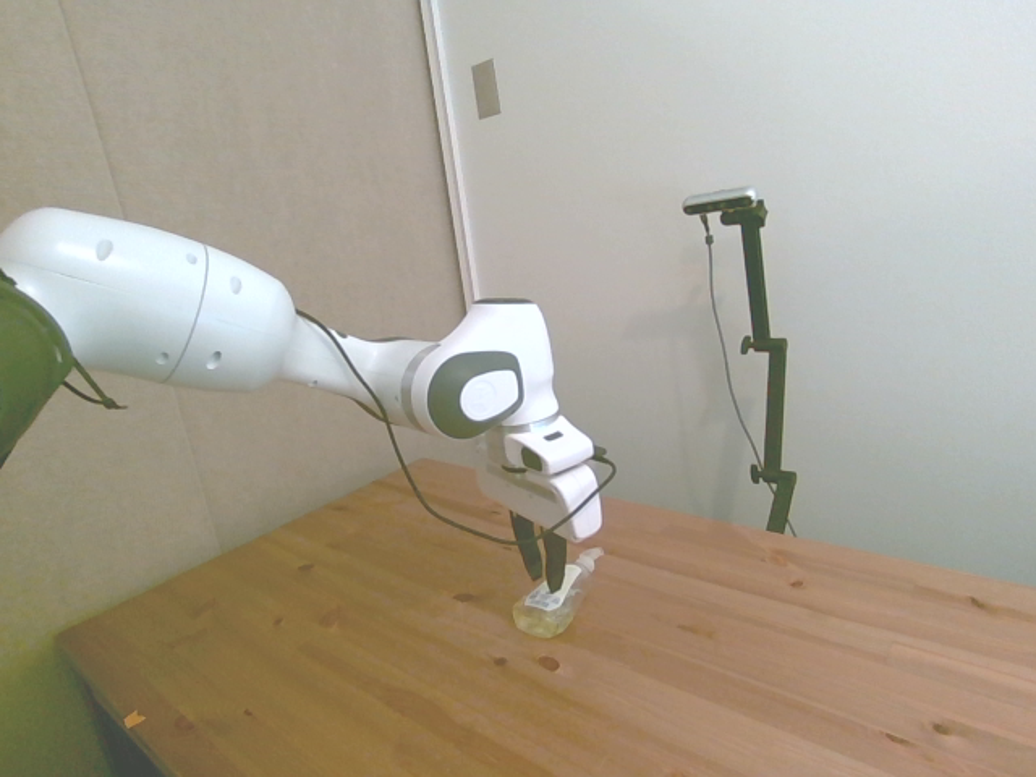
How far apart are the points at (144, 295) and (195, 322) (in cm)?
3.6
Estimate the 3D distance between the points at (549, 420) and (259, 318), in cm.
32.3
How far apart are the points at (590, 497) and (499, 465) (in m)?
0.141
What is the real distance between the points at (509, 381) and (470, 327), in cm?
6.7
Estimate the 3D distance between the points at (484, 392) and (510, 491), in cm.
18.2
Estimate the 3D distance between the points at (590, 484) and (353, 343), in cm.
28.4
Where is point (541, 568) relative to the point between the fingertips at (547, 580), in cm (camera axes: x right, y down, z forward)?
-0.7, -1.1, 1.0
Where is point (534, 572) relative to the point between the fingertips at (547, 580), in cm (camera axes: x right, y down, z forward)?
-1.6, -0.8, 0.5
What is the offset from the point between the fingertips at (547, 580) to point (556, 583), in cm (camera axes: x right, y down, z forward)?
0.9, -0.2, -2.0
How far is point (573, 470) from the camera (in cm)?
66.0
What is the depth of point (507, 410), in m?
0.629
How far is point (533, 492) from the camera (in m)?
0.706
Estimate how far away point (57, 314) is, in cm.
38.9
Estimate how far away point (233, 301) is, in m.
0.453
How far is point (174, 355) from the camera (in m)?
0.437
